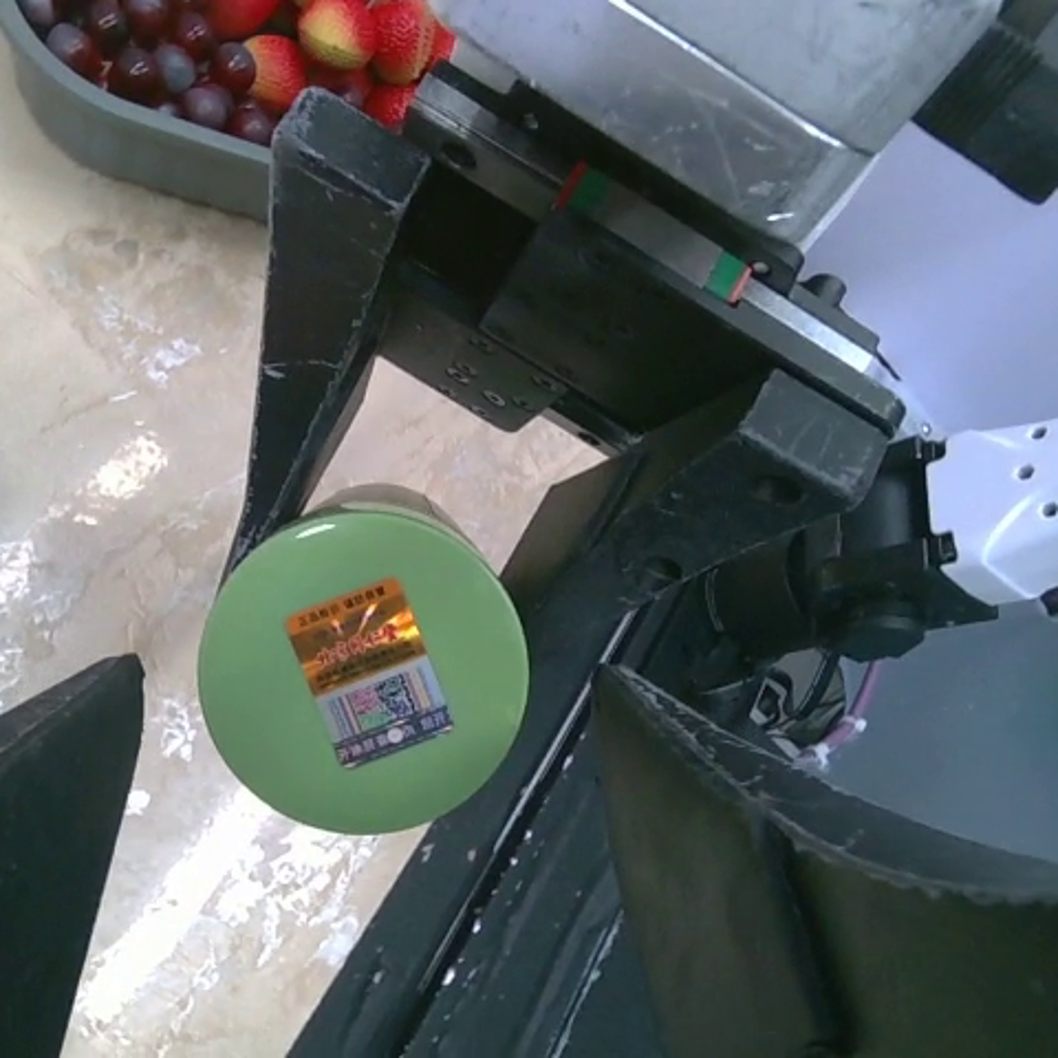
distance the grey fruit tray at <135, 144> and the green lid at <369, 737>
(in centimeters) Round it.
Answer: 32 cm
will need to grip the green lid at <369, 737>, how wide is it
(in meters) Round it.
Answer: 0.05 m
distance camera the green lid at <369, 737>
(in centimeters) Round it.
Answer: 13 cm
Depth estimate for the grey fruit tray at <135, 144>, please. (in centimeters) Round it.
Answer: 36 cm
